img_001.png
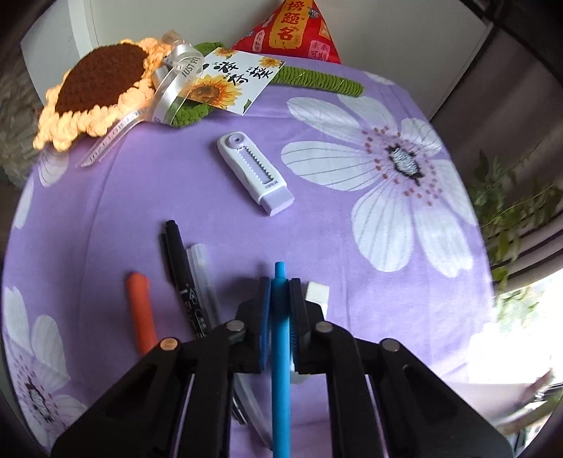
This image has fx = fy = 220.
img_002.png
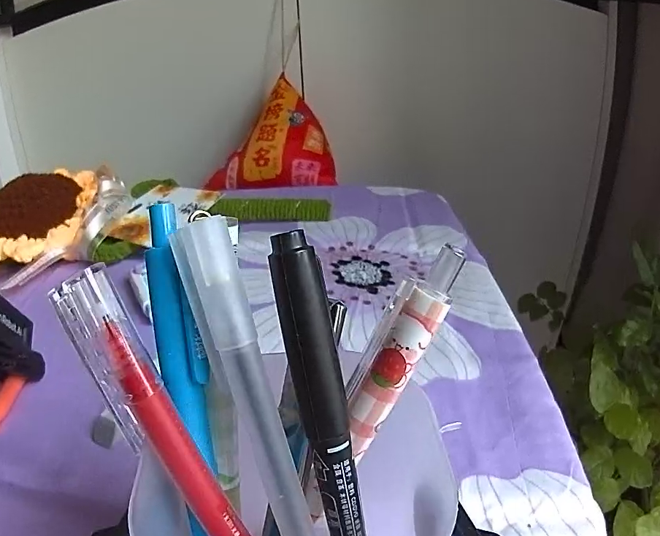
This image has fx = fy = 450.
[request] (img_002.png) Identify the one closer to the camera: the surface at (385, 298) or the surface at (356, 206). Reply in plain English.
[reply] The nearer one is the surface at (385, 298).
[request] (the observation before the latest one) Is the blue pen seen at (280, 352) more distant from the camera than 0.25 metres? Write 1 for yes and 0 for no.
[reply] 0
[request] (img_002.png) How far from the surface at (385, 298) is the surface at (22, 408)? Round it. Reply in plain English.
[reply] I get 0.25 metres.
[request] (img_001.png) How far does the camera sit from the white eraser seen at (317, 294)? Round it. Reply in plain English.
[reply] The depth is 0.12 metres.
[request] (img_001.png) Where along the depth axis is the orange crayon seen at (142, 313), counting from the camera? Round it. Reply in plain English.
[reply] The orange crayon seen at (142, 313) sits about 0.10 metres away.
